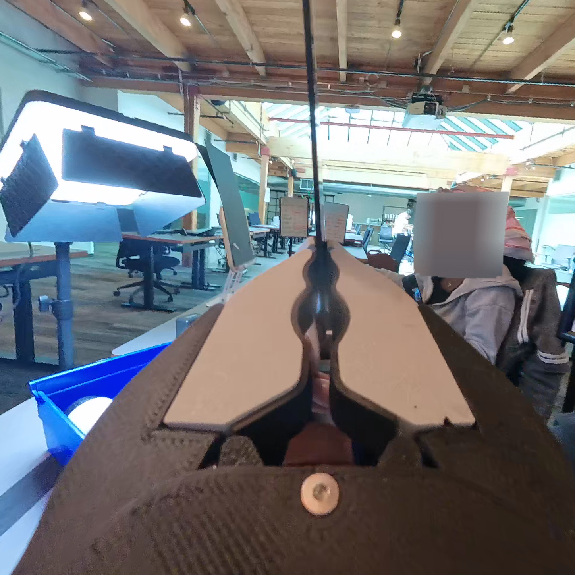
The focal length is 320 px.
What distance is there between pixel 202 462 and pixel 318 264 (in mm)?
76

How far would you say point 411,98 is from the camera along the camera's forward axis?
13.768ft

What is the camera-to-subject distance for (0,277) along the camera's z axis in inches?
68.36

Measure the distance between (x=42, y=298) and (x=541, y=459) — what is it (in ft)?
2.69

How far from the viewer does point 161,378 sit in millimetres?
77

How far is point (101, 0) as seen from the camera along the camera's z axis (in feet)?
13.35

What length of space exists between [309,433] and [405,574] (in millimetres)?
137

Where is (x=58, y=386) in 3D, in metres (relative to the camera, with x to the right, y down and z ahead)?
(-0.324, 0.141, 0.509)

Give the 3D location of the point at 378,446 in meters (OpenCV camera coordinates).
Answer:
(0.021, 0.035, 0.070)

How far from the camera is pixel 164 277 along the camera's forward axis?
16.447ft

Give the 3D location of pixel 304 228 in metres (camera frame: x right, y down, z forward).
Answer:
(0.166, -0.507, 2.684)

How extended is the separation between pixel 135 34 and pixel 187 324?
18.262 feet

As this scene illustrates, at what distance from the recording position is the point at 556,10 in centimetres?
294.0

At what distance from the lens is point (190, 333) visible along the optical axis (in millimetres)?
88

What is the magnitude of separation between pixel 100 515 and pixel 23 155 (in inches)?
20.98

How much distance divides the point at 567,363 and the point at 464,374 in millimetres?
1098

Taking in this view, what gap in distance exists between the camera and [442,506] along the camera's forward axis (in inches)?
1.87

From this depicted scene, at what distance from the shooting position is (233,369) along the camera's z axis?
0.08m
